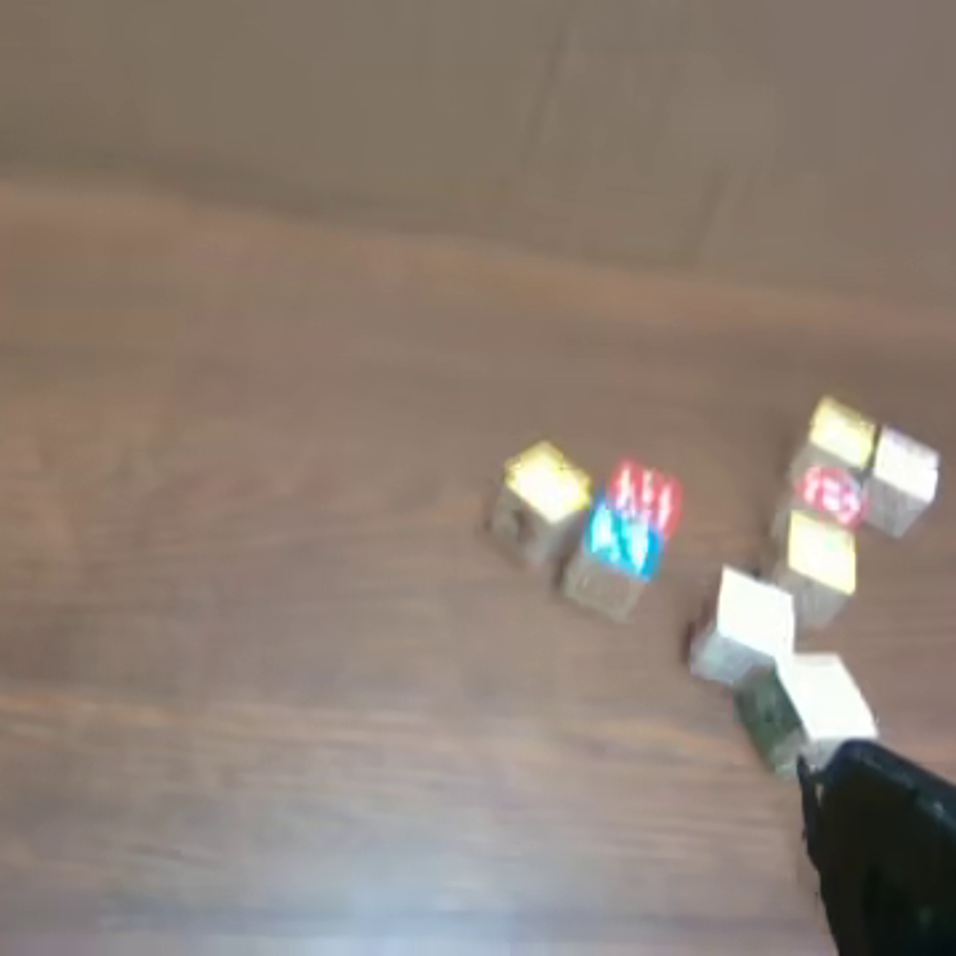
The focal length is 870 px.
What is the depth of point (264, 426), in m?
0.424
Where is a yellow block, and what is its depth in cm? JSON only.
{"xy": [548, 481], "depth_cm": 38.7}
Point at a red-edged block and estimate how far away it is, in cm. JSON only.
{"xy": [643, 492], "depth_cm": 39.0}
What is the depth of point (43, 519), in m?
0.361
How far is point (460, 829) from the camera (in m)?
0.297
